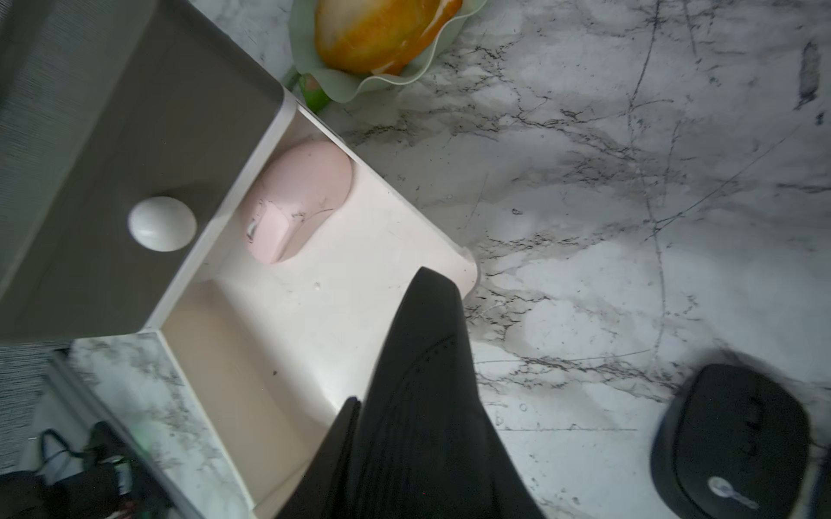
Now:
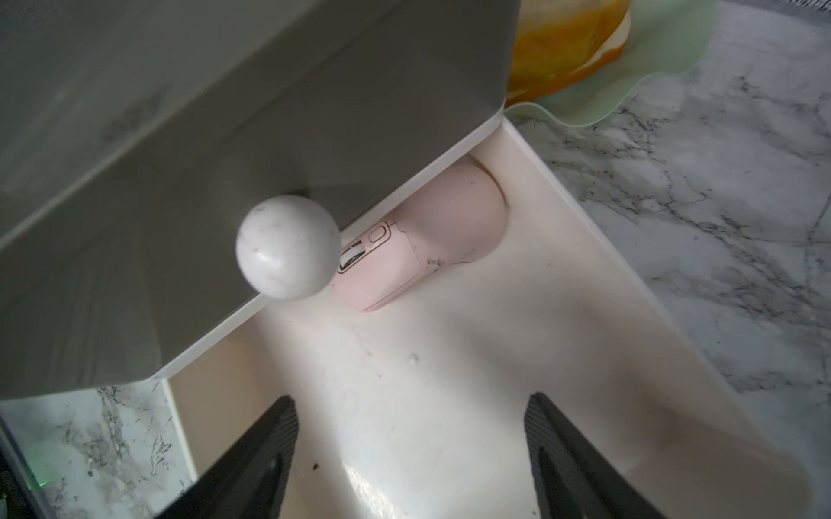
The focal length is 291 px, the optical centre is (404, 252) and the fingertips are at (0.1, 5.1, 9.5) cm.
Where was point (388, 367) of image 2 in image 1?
[303, 296]
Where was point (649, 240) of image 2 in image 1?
[507, 150]
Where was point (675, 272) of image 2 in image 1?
[530, 169]
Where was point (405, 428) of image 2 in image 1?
[322, 333]
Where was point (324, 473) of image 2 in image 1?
[282, 375]
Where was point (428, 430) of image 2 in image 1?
[335, 330]
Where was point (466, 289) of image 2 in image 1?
[340, 229]
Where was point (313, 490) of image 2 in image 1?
[277, 387]
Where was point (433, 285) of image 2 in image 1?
[319, 232]
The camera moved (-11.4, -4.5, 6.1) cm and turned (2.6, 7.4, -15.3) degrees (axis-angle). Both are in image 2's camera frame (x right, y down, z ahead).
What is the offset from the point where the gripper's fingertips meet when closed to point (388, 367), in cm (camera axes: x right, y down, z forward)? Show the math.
Same point in image 1: (303, 296)
Lens distortion: small
Corrected for the turn = (303, 296) rotated by (-2.6, -7.4, 15.3) degrees = (248, 277)
Parallax in x = 248 − 388 = -140 px
Pixels from centre = 248 − 404 = -156 px
Depth = (focal length × move right − pixels from centre × move ahead) / parallax = (291 × (-11.4) − (-156) × 6.1) / (-140) = (-3317.4 − (-951.6)) / (-140) = -2365.8 / (-140) = 16.9 cm
Right of the camera ≈ -1.0 cm
Down from the camera ≈ 6.3 cm
Offset = (right, down, depth) − fingertips = (-1.0, 6.3, 16.9) − (0.1, 5.1, 9.5) = (-1.1, 1.2, 7.4) cm
Between the fingers? no
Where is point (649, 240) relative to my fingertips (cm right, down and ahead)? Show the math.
Same point in image 1: (507, 150)
Lens distortion: small
Corrected for the turn = (507, 150) rotated by (-2.6, -7.4, 15.3) degrees = (486, 192)
Parallax in x = 486 − 649 = -163 px
Pixels from centre = 486 − 404 = 82 px
Depth = (focal length × move right − pixels from centre × move ahead) / parallax = (291 × (-11.4) − 82 × 6.1) / (-163) = (-3317.4 − 500.2) / (-163) = -3817.6 / (-163) = 23.4 cm
Right of the camera ≈ 19.8 cm
Down from the camera ≈ -0.8 cm
Offset = (right, down, depth) − fingertips = (19.8, -0.8, 23.4) − (0.1, 5.1, 9.5) = (19.7, -5.9, 13.9) cm
Between the fingers? no
